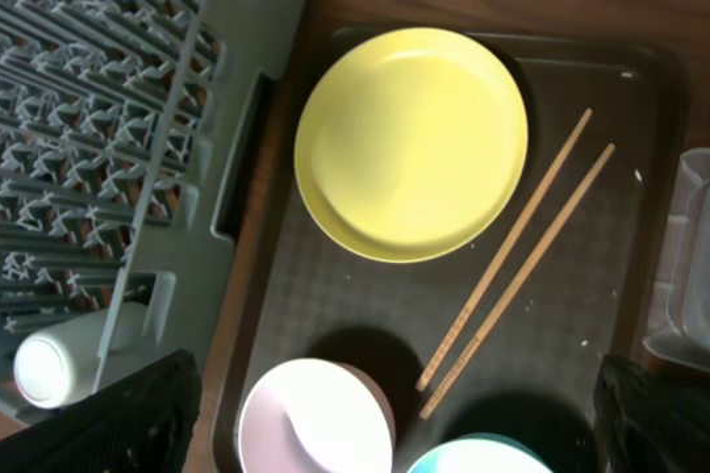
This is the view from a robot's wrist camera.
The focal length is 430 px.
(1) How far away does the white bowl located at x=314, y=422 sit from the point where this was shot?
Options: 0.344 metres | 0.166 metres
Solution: 0.344 metres
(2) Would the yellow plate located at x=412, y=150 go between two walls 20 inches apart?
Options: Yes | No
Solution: Yes
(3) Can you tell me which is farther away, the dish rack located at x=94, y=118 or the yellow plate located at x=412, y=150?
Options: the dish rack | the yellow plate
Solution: the dish rack
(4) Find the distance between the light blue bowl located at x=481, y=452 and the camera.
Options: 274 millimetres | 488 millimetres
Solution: 274 millimetres
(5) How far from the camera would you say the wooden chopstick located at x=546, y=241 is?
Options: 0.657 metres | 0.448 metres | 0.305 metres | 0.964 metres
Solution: 0.305 metres
